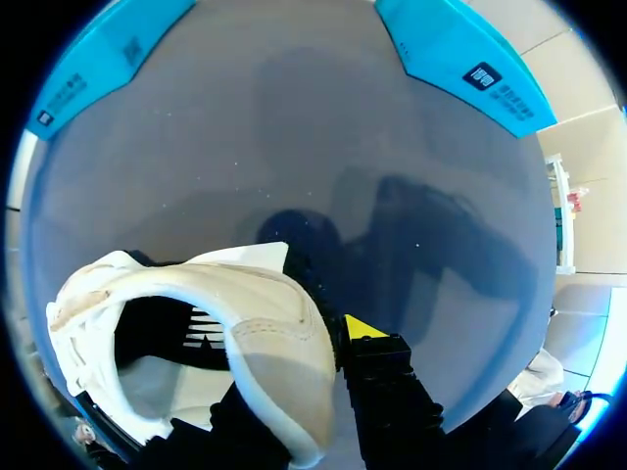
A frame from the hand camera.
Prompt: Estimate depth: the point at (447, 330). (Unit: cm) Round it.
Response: 21 cm

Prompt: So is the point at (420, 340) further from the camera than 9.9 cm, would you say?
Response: Yep

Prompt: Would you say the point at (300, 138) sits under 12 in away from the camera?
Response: Yep

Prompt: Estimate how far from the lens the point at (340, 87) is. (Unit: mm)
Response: 184 mm

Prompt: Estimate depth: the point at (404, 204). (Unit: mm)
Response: 196 mm

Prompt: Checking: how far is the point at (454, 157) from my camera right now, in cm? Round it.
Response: 22 cm

